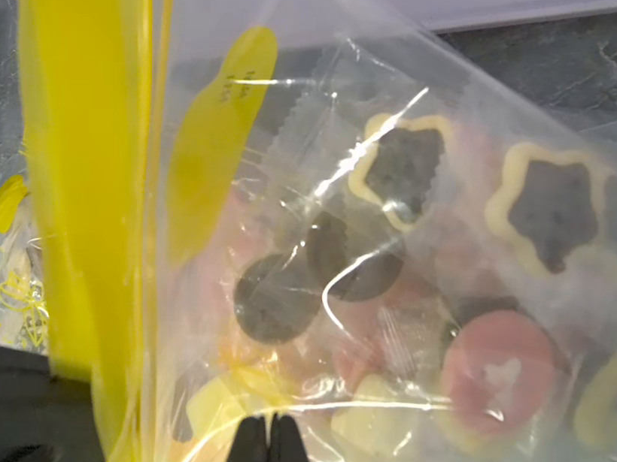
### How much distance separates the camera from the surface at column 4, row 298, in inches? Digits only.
12.2

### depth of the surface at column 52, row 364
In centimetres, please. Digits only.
10.0

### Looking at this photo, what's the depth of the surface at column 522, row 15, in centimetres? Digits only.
19.8

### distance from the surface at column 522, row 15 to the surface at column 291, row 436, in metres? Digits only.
0.177

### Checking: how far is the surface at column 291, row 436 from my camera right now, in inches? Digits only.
3.6

